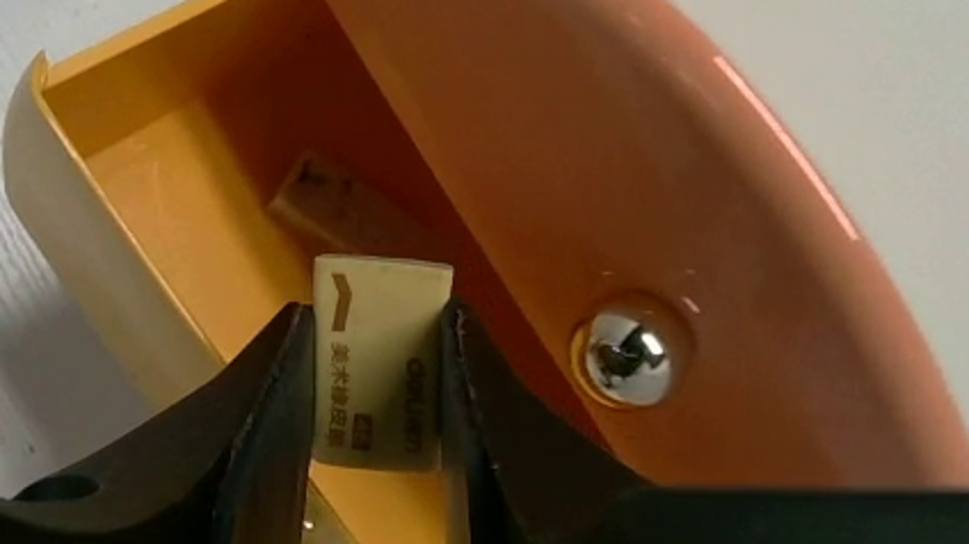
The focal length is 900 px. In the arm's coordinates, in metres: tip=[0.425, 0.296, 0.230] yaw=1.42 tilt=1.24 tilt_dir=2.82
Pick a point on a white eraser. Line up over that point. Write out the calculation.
White eraser: pixel (380, 371)
Going straight down, the gripper lands at: (378, 325)
Offset right in the image ≈ -0.004 m
Offset up in the image ≈ -0.010 m
Image right, in the arm's axes = (cos(yaw), sin(yaw)) = (cos(1.42), sin(1.42)) = (0.150, 0.989)
Image up, in the arm's axes = (-sin(yaw), cos(yaw)) = (-0.989, 0.150)
Move = offset right * image right + offset up * image up = -0.004 * (0.150, 0.989) + (-0.010) * (-0.989, 0.150) = (0.009, -0.005) m
Goal = tip + move = (0.425, 0.296) + (0.009, -0.005) = (0.434, 0.291) m
Length of the move = sqrt(0.009^2 + (-0.005)^2) = 0.010 m
Lined up already (within 0.02 m)? 0.010 < 0.02, so yes
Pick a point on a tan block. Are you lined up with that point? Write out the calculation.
Tan block: pixel (334, 209)
Going straight down, the gripper lands at: (378, 325)
Offset right in the image ≈ 0.026 m, after correcting for the viewing angle (in raw pixels, the point is left of the landing spot)
Offset up in the image ≈ 0.054 m
Image right, in the arm's axes = (cos(yaw), sin(yaw)) = (cos(1.42), sin(1.42)) = (0.150, 0.989)
Image up, in the arm's axes = (-sin(yaw), cos(yaw)) = (-0.989, 0.150)
Move = offset right * image right + offset up * image up = 0.026 * (0.150, 0.989) + 0.054 * (-0.989, 0.150) = (-0.050, 0.034) m
Goal = tip + move = (0.425, 0.296) + (-0.050, 0.034) = (0.375, 0.330) m
Length of the move = sqrt((-0.050)^2 + 0.034^2) = 0.060 m
Lined up (within 0.02 m)? 0.060 >= 0.02, so no
